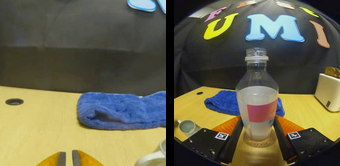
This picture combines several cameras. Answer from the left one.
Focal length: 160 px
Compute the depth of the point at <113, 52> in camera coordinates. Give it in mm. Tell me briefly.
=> The distance from the camera to the point at <113, 52> is 569 mm.
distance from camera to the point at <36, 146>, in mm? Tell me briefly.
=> From the lens, the point at <36, 146> is about 253 mm away.
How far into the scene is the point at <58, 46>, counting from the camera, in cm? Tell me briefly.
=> Relative to the camera, the point at <58, 46> sits at a depth of 55.1 cm.
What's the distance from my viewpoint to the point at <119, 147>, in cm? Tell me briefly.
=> From the viewpoint of this photo, the point at <119, 147> is 27.7 cm away.
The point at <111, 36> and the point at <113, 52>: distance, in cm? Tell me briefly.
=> Taking depth into account, the point at <111, 36> and the point at <113, 52> are 7.1 cm apart.
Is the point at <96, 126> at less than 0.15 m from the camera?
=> No
